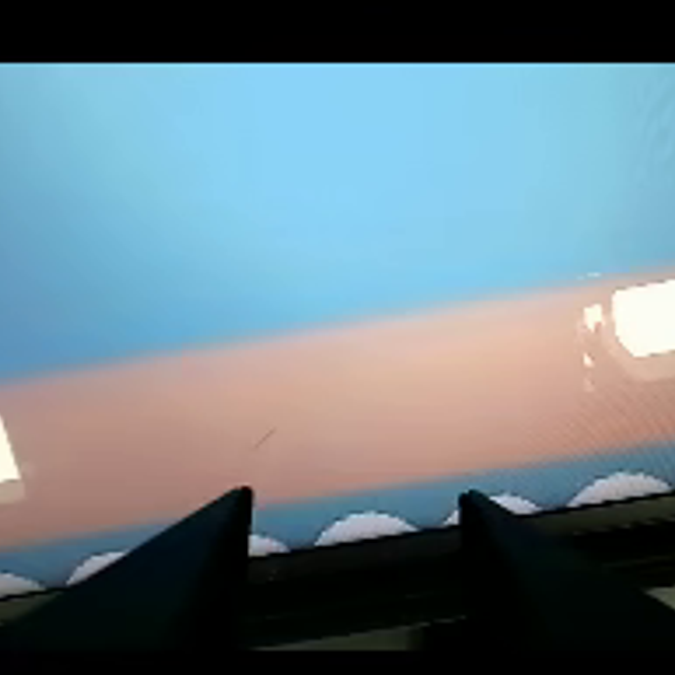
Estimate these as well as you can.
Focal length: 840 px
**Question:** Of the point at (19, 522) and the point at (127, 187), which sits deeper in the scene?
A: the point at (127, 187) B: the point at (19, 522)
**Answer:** B: the point at (19, 522)

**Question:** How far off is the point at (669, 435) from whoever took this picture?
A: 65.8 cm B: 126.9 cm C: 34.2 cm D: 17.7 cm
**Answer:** C: 34.2 cm

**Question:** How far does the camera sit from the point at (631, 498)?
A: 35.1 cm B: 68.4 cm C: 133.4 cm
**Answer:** A: 35.1 cm

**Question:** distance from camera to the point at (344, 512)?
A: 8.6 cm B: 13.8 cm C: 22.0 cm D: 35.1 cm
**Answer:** D: 35.1 cm

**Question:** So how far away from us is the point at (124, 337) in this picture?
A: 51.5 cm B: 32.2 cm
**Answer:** B: 32.2 cm

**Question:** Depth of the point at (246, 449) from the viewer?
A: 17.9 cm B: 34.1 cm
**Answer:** B: 34.1 cm

